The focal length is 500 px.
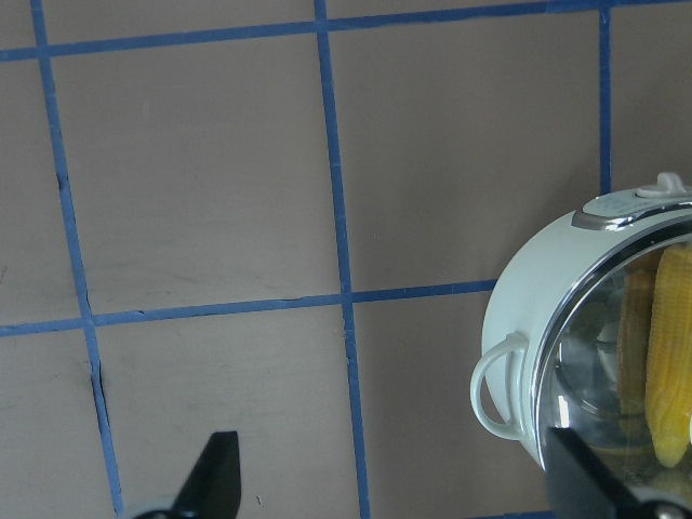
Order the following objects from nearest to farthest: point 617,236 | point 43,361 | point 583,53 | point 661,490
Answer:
1. point 617,236
2. point 661,490
3. point 583,53
4. point 43,361

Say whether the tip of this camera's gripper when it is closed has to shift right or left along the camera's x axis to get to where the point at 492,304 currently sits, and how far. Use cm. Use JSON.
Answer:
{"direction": "right", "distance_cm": 10.8}

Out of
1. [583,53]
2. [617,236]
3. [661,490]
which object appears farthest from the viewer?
[583,53]

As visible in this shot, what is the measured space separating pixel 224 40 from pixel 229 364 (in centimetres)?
28.9

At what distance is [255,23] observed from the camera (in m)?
0.425

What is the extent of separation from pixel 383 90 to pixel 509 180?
13.7cm

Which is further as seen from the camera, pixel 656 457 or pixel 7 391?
pixel 7 391

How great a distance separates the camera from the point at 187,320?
46.2cm

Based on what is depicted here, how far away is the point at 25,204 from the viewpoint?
445 millimetres

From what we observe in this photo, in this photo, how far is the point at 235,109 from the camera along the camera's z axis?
1.428 ft

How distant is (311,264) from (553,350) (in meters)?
0.218

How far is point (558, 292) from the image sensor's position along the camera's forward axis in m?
0.332

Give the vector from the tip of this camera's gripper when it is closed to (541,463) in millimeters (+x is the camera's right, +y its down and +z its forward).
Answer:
(122, 85, 190)

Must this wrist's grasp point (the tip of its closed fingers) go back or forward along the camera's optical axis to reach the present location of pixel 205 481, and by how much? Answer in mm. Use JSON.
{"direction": "back", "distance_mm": 43}

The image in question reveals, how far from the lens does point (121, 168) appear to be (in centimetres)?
44.1

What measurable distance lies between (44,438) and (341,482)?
0.946 ft

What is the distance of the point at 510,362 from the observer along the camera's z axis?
353 millimetres

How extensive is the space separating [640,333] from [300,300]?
0.978ft

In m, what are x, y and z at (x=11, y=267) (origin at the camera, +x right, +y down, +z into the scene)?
(-0.309, 0.008, 0.453)

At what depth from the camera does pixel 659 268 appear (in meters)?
0.391

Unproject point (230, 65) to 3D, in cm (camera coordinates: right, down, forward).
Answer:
(-10.3, -16.6, 43.0)

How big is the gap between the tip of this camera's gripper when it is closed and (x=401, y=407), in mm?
330

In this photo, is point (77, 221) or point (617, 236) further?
point (77, 221)

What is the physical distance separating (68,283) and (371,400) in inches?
11.80

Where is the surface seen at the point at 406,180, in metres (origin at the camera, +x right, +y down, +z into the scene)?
(0.049, -0.070, 0.446)

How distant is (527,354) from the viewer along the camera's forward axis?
0.339 m

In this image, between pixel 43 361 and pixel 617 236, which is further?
pixel 43 361
